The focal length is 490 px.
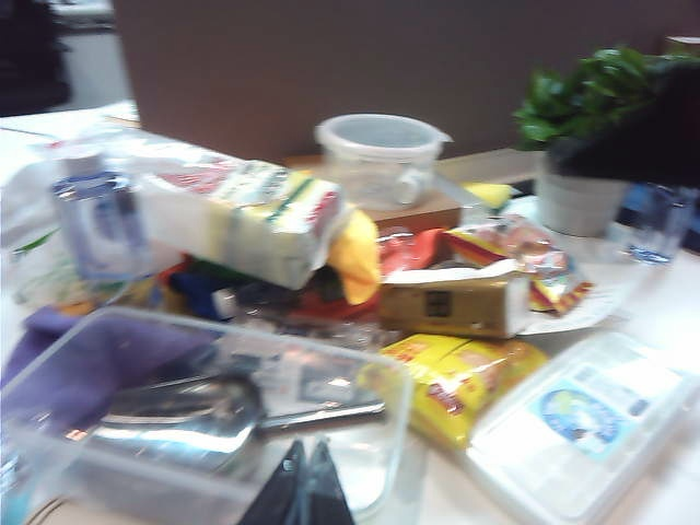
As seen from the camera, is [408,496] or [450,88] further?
[450,88]

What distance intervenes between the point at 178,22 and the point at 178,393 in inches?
18.58

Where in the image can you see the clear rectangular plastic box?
[377, 377]

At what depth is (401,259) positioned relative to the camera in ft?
1.86

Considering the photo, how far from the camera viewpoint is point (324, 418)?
0.38 m

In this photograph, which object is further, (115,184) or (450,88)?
(450,88)

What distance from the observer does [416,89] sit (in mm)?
831

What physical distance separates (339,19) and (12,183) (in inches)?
19.22

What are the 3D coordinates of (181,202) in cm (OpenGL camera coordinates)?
(-16.0, 5.5, -44.8)

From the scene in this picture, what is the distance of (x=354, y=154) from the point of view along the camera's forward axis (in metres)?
0.59

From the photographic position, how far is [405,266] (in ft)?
1.85

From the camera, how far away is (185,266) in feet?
1.86

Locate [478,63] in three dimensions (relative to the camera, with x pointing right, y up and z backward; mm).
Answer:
(205, 344, -857)

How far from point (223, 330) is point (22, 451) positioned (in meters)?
0.16

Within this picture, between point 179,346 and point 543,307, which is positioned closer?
point 179,346

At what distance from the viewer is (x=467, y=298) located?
1.551ft

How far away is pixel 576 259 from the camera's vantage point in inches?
28.55

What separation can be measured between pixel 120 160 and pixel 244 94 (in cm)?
28.5
